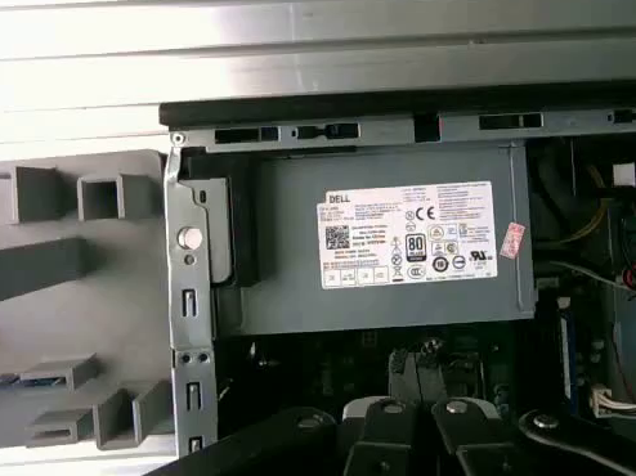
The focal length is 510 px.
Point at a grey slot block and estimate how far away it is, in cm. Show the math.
Position in the image: (122, 196)
Endpoints: (77, 198), (154, 196)
Apparent size = √((154 − 77)² + (198 − 196)²) = 77 px
Physical size ≈ 5.0 cm
Distance = focal length × physical size ÷ apparent size = 510 × 5.0 ÷ 77 = 33.1 cm
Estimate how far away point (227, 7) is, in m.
0.38
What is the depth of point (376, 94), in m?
0.21
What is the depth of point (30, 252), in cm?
31.9
